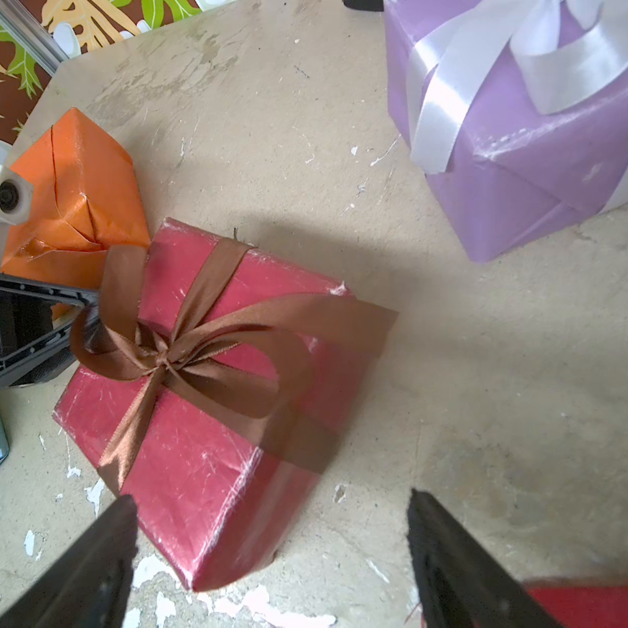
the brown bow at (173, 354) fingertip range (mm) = 89
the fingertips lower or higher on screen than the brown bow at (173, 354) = lower
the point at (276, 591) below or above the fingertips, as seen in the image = below
